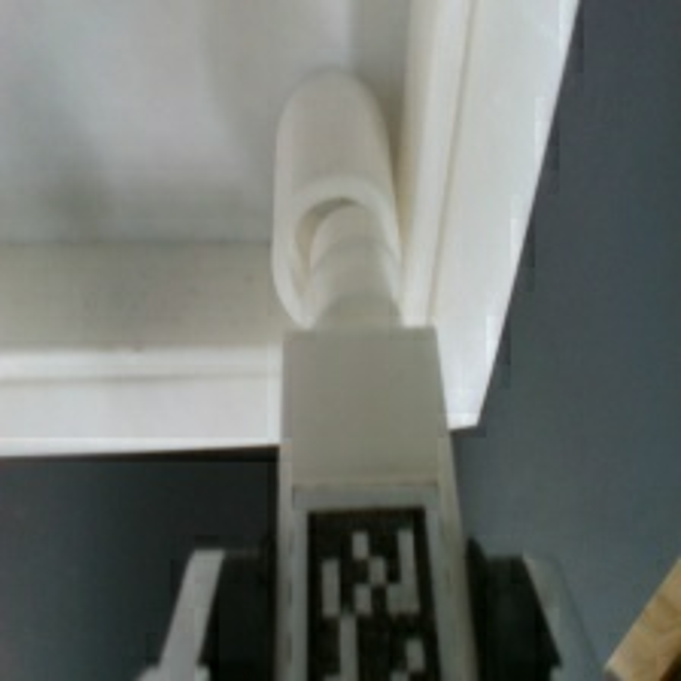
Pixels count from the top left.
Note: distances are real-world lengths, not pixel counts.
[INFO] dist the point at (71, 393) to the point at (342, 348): 100 mm
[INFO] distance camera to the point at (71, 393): 144 mm
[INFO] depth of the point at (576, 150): 150 mm
